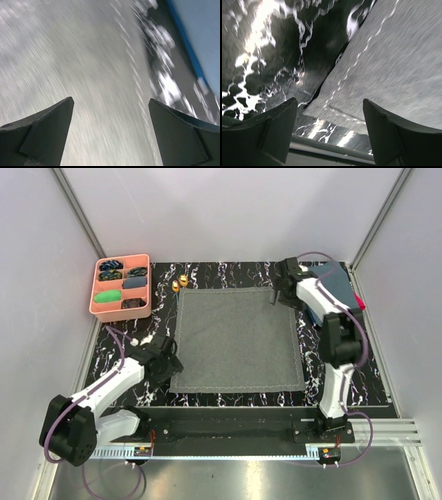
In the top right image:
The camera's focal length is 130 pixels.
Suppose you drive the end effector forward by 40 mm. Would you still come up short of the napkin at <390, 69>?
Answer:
yep
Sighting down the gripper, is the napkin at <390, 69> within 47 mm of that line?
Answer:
nope
